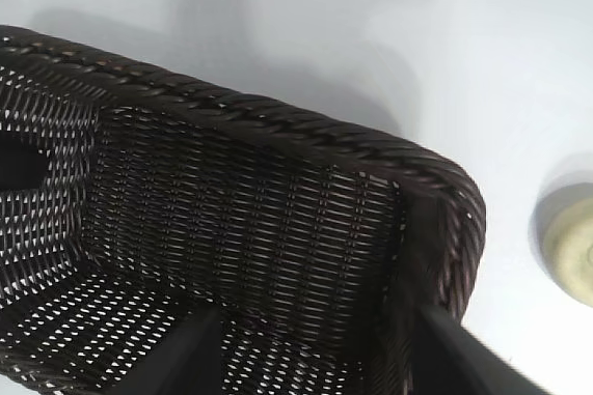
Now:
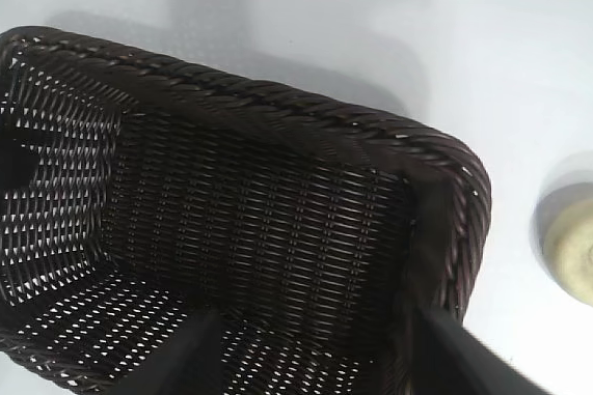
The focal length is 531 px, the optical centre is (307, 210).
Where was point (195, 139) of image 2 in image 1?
[179, 137]
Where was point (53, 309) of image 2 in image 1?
[35, 314]
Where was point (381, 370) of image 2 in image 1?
[370, 374]
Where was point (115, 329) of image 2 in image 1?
[100, 334]
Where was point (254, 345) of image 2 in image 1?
[243, 348]
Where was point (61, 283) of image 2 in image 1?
[42, 286]
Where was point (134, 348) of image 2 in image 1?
[120, 355]
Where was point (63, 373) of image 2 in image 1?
[49, 383]
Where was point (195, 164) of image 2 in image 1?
[179, 162]
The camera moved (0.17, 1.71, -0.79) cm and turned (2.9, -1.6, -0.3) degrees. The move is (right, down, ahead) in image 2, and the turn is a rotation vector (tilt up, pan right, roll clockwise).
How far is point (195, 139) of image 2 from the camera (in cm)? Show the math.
Match in image 1: (179, 137)
Lens distortion: small
Without the rotation = (179, 137) rotated by (-2.9, 1.6, 0.3) degrees = (196, 164)
Shift in y = 164 - 139 = 25 px
Pixels from centre = 164 - 210 = -46 px
Depth = (focal length * move down - pixels from centre * move ahead) / shift = (531 * 1.71 - (-46) * (-0.79)) / 25 = (908.01 - 36.34) / 25 = 871.67 / 25 = 34.9 cm
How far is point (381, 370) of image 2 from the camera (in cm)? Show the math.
Match in image 1: (370, 374)
Lens distortion: small
Without the rotation = (370, 374) rotated by (-2.9, 1.6, 0.3) degrees = (385, 405)
Shift in y = 405 - 370 = 35 px
Pixels from centre = 405 - 210 = 195 px
Depth = (focal length * move down - pixels from centre * move ahead) / shift = (531 * 1.71 - 195 * (-0.79)) / 35 = (908.01 - (-154.05)) / 35 = 1062.06 / 35 = 30.3 cm
